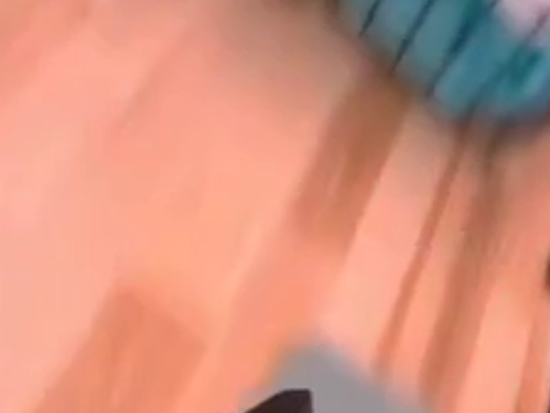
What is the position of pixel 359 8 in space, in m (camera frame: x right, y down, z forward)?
(0.057, -0.127, 0.528)

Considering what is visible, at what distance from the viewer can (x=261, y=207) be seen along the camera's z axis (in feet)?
1.383

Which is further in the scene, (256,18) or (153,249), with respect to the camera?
(256,18)

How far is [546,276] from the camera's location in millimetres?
488

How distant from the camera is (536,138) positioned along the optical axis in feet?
1.836

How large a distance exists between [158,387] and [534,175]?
0.312m

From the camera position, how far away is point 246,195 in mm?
422

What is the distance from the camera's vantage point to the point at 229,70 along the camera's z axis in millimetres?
463

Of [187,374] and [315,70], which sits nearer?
[187,374]

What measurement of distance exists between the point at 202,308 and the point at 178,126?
0.101 metres

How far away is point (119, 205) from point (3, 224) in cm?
5.0

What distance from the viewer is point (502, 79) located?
1.669 feet

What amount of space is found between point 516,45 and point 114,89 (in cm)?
24.0

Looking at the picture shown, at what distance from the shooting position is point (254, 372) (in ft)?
1.206

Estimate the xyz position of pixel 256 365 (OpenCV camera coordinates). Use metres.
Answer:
(-0.007, 0.073, 0.371)

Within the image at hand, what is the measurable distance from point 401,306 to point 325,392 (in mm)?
76

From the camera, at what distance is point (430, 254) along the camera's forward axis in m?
0.454

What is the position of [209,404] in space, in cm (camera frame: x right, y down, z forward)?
(-2.7, 8.6, 35.1)

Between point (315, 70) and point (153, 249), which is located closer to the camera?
point (153, 249)

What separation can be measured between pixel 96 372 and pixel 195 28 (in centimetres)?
21.1

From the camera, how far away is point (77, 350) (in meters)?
0.342
